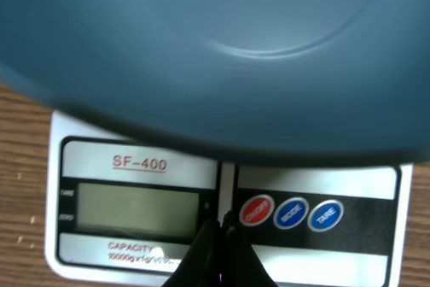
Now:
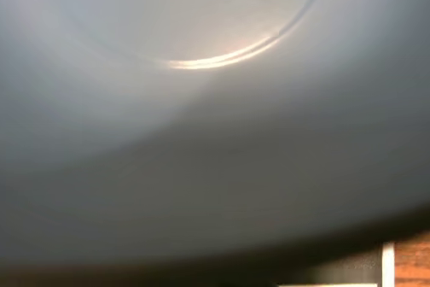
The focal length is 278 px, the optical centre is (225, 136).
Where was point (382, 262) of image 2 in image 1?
[394, 238]
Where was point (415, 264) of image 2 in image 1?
[420, 246]
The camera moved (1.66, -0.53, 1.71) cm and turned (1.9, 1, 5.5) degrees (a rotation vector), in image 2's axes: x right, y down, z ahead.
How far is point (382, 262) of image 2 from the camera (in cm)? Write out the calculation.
Match in image 1: (394, 238)
Lens distortion: small
With the camera's turn undone = (394, 238) rotated by (-1.9, -1, -5.5) degrees = (399, 231)
Shift in y = 231 - 262 = -31 px
Pixels from centre = 231 - 136 = 95 px
Depth = (focal length * move down - pixels from centre * move ahead) / shift = (278 * (-0.53) - 95 * 1.71) / (-31) = (-147.34 - 162.45) / (-31) = -309.79 / (-31) = 10.0 cm
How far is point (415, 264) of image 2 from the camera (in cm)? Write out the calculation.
Match in image 1: (420, 246)
Lens distortion: small
With the camera's turn undone = (420, 246) rotated by (-1.9, -1, -5.5) degrees = (425, 236)
Shift in y = 236 - 264 = -28 px
Pixels from centre = 236 - 136 = 100 px
Depth = (focal length * move down - pixels from centre * move ahead) / shift = (278 * (-0.53) - 100 * 1.71) / (-28) = (-147.34 - 171) / (-28) = -318.34 / (-28) = 11.4 cm
